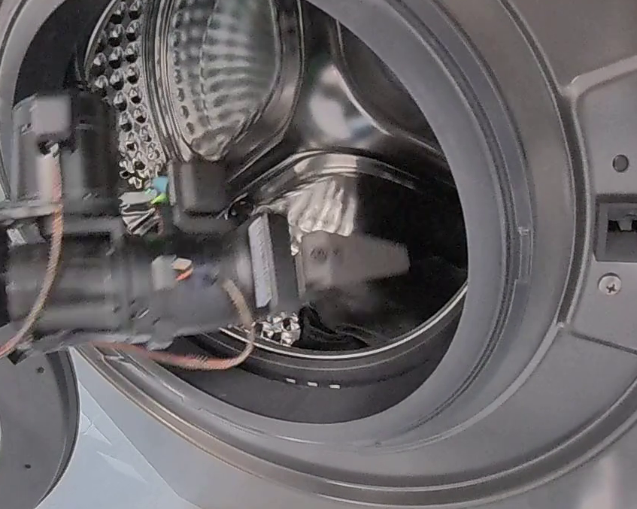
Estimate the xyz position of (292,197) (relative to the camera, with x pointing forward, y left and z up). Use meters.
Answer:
(0.513, 0.031, 0.073)

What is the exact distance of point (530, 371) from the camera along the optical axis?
6.46 inches

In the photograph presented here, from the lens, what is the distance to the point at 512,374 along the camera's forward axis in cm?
16.8

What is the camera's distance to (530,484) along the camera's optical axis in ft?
0.632

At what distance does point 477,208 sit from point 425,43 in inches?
2.13

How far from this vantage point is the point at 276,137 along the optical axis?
0.470m

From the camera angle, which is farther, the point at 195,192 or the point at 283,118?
the point at 283,118

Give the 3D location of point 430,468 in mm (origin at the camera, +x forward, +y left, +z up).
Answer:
(229, -77, -128)

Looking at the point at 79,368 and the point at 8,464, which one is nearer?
the point at 8,464

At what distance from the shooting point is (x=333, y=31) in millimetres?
384

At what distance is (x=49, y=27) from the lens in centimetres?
15.0

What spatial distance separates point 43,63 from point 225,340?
27.6cm

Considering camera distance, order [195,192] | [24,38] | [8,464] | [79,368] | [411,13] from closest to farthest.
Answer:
[411,13], [24,38], [195,192], [8,464], [79,368]

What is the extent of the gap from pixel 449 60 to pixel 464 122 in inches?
0.74

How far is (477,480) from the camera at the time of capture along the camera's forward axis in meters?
0.216

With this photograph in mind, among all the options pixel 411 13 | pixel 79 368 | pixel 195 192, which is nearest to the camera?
pixel 411 13

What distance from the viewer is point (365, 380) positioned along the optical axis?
287mm

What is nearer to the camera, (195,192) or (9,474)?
(195,192)

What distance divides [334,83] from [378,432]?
0.335 m

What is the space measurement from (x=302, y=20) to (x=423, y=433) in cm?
38.2

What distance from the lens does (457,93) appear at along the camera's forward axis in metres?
0.120

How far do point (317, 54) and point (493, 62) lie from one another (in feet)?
1.060

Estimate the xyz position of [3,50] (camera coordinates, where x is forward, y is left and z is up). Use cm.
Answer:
(15.6, 15.3, 12.0)
